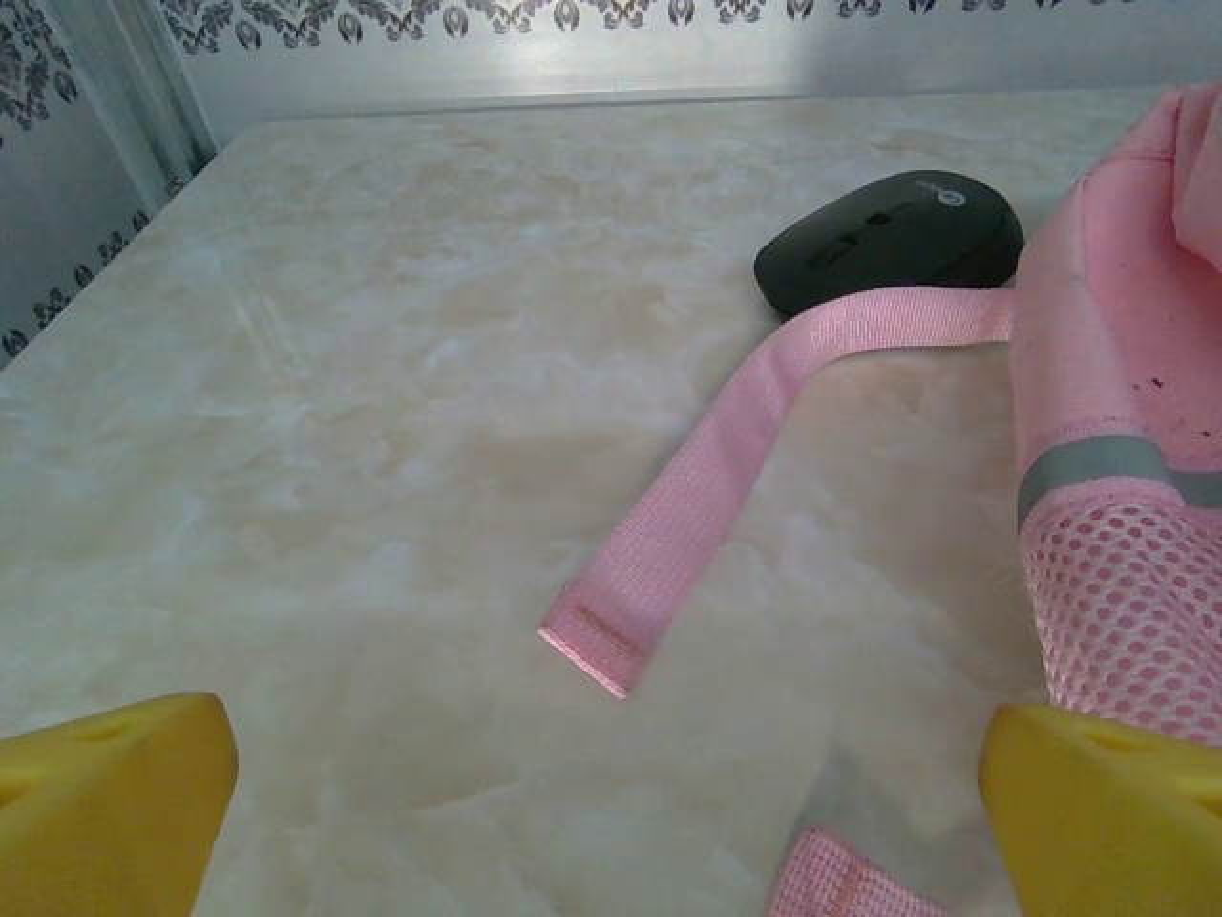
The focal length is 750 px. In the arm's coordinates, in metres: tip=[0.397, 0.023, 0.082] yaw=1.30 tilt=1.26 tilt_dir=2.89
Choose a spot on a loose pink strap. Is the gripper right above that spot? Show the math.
Loose pink strap: at (736, 469)
Going straight down, the gripper lands at: (619, 906)
Gap right in the picture ≈ 0.035 m
Gap up in the picture ≈ 0.113 m
Picture right, in the arm's axes = (cos(yaw), sin(yaw)) = (cos(1.30), sin(1.30)) = (0.267, 0.964)
Picture up, in the arm's axes = (-sin(yaw), cos(yaw)) = (-0.964, 0.267)
Move = gap right × picture right + gap up × picture up = 0.035 × (0.267, 0.964) + 0.113 × (-0.964, 0.267) = (-0.100, 0.064) m
Goal = tip + move = (0.397, 0.023) + (-0.100, 0.064) = (0.297, 0.087) m
Distance to move = √((-0.100)² + 0.064²) = 0.119 m
Lined up (within 0.02 m)? 0.119 ≥ 0.02, so no
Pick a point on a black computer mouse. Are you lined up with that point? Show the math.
Black computer mouse: at (888, 239)
Going straight down, the gripper lands at: (619, 906)
Gap right in the picture ≈ 0.093 m
Gap up in the picture ≈ 0.190 m
Picture right, in the arm's axes = (cos(yaw), sin(yaw)) = (cos(1.30), sin(1.30)) = (0.267, 0.964)
Picture up, in the arm's axes = (-sin(yaw), cos(yaw)) = (-0.964, 0.267)
Move = gap right × picture right + gap up × picture up = 0.093 × (0.267, 0.964) + 0.190 × (-0.964, 0.267) = (-0.158, 0.140) m
Goal = tip + move = (0.397, 0.023) + (-0.158, 0.140) = (0.239, 0.163) m
Distance to move = √((-0.158)² + 0.140²) = 0.211 m
Lined up (within 0.02 m)? 0.211 ≥ 0.02, so no
